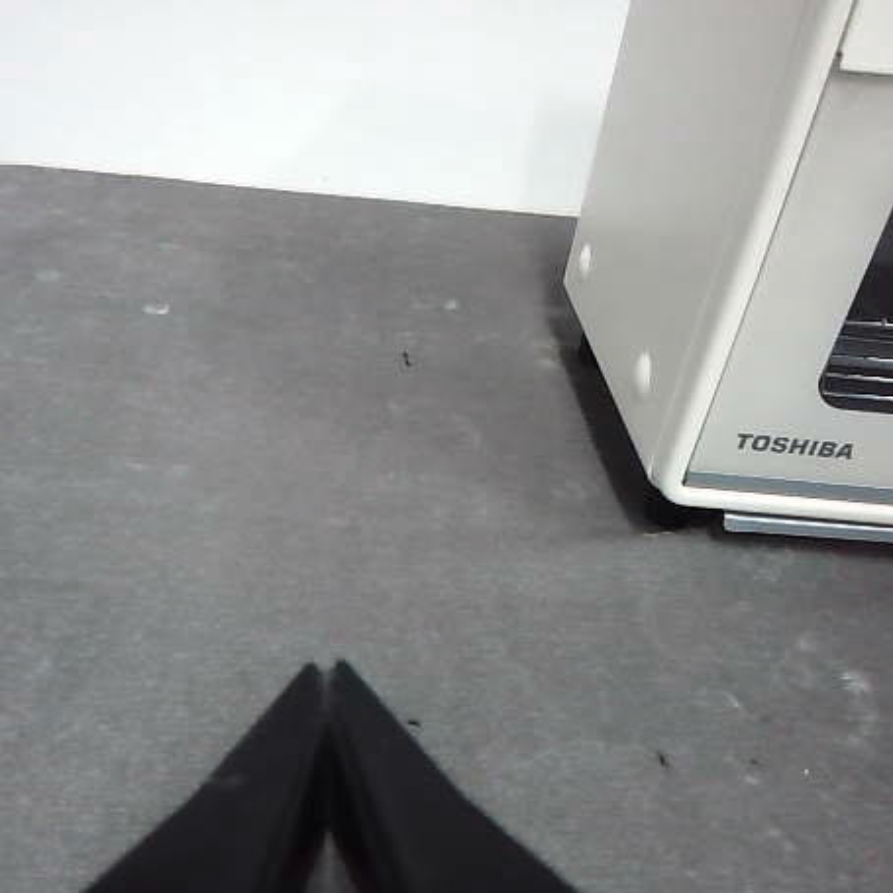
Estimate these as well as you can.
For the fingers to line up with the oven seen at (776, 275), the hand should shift 14.0 cm to the right.
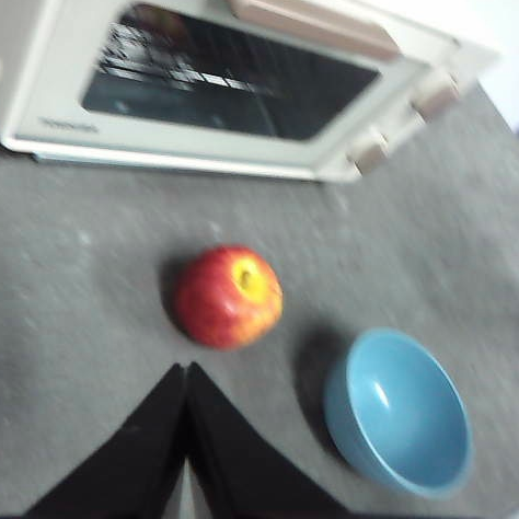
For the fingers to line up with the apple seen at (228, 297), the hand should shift 2.7 cm to the right.
